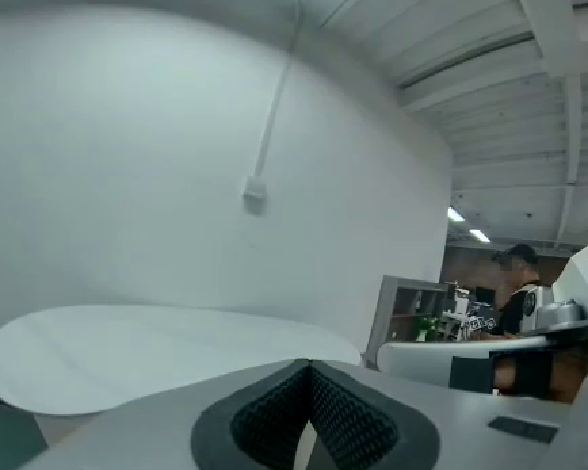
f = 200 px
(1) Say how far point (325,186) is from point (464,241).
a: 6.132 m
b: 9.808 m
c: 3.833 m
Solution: a
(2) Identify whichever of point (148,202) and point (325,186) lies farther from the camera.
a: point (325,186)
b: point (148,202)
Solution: a
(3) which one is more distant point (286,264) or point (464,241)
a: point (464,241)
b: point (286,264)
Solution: a
